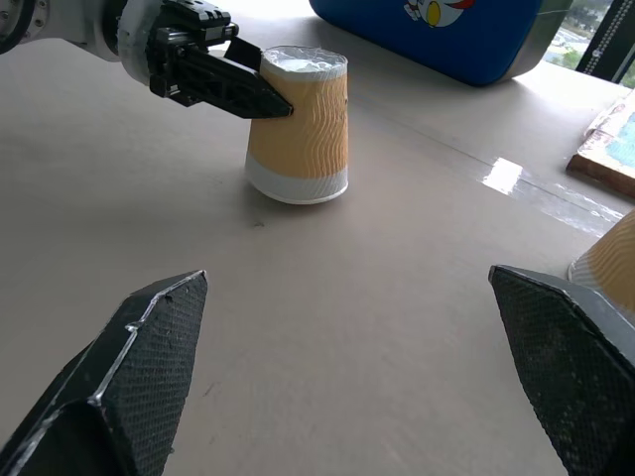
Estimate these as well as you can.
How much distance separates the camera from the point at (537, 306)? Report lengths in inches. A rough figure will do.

around 3 inches

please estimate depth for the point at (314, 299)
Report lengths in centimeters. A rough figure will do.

around 22 centimeters

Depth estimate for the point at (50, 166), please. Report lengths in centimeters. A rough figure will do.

around 28 centimeters

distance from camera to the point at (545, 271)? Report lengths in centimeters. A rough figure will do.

around 25 centimeters

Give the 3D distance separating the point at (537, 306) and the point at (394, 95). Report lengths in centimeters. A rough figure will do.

around 39 centimeters

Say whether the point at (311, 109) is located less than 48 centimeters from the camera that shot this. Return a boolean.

true

